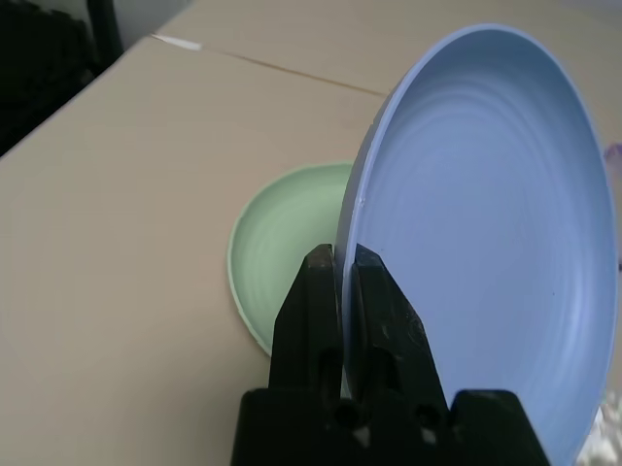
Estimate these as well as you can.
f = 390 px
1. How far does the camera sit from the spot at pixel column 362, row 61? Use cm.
49.7 centimetres
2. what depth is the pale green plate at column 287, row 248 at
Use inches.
10.5 inches
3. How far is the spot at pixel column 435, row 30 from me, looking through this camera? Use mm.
613 millimetres
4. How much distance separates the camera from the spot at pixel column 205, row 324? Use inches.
8.8 inches
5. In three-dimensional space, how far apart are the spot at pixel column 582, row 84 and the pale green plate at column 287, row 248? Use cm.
55.7 centimetres
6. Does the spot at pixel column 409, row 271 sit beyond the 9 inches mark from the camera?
no
